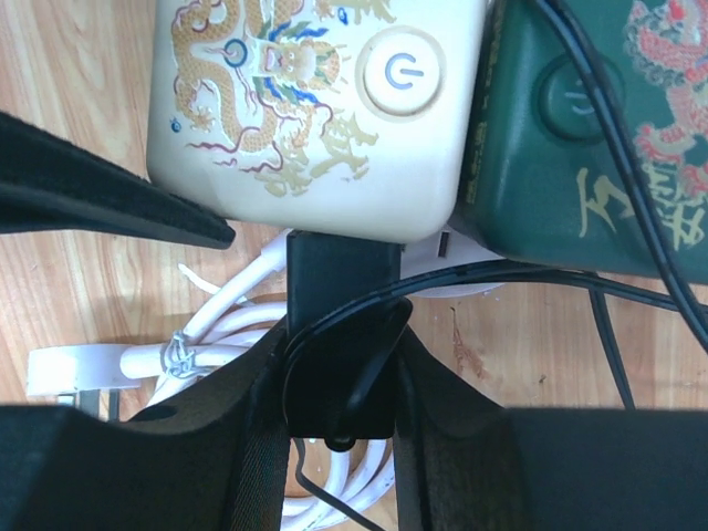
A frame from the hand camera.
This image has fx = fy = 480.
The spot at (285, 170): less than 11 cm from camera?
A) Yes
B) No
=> A)
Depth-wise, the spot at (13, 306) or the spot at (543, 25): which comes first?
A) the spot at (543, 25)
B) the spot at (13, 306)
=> A)
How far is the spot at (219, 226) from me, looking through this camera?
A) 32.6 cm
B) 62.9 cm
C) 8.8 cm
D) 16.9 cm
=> C)
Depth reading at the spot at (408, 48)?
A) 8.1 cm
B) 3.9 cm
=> A)
